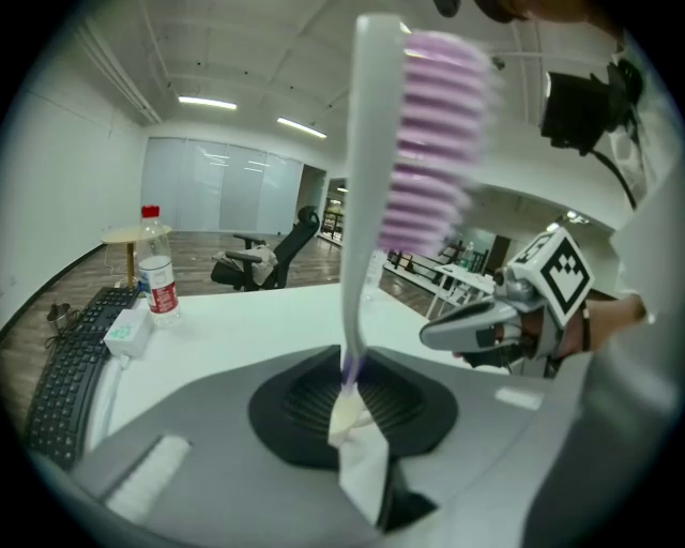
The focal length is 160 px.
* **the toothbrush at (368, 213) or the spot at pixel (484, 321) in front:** the toothbrush at (368, 213)
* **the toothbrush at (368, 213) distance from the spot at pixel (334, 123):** 18.0 ft
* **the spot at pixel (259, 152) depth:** 11.5 ft
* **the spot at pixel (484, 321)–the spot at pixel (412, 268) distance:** 12.6 ft
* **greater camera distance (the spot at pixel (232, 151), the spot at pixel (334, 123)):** the spot at pixel (334, 123)
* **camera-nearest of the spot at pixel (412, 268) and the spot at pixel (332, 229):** the spot at pixel (412, 268)
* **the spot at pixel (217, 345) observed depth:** 0.7 ft
